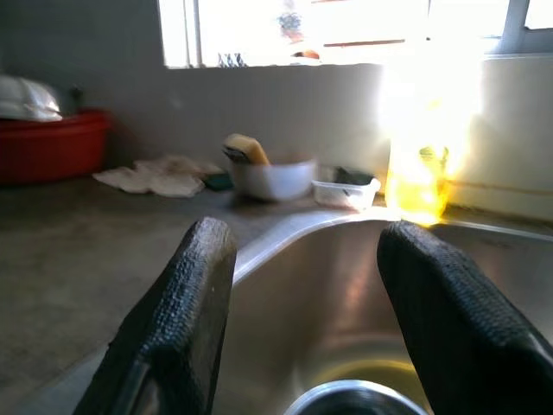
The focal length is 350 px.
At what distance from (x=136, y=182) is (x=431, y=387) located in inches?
24.10

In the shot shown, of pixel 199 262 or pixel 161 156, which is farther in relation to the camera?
pixel 161 156

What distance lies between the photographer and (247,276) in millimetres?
325

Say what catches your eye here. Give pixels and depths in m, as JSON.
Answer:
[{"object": "cloth", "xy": [155, 178], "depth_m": 0.625}]

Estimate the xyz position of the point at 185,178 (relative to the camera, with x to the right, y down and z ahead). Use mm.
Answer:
(-162, -43, 616)

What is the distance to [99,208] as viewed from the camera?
1.622ft

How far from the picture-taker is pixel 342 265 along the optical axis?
44.3cm

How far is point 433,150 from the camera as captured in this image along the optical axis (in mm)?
422

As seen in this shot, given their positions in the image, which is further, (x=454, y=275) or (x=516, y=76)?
(x=516, y=76)

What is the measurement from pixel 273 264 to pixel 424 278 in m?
0.292

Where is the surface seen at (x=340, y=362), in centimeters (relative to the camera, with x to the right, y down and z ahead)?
(8.0, 20.3, 44.6)

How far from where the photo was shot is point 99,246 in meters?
0.375

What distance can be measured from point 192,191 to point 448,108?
1.273 feet

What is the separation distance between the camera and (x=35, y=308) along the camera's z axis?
0.885 ft

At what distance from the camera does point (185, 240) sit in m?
0.085

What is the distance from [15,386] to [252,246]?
218 millimetres

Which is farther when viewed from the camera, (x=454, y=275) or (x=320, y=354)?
(x=320, y=354)

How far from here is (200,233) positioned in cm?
8.7
